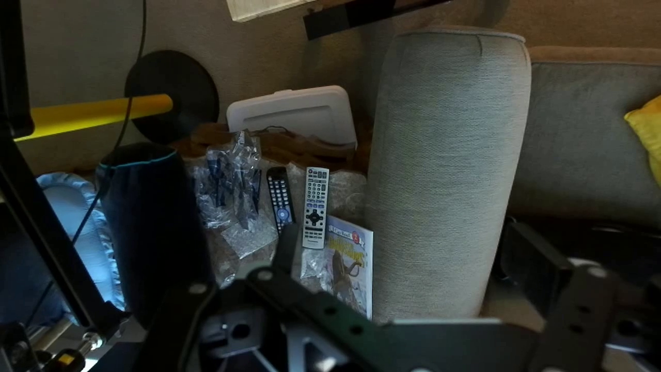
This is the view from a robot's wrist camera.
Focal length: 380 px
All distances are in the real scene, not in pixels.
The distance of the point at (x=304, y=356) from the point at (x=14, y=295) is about 148.6 centimetres.
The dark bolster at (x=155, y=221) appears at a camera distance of 78.1 centimetres.
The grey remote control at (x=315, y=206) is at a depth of 85.2 centimetres.
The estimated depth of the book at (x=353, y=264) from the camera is 83.6 centimetres.
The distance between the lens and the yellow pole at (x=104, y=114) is 106.7 centimetres.
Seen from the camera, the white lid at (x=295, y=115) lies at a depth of 122.7 centimetres.
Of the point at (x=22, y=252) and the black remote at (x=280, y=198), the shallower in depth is the black remote at (x=280, y=198).
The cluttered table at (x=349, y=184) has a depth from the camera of 84.9 centimetres.
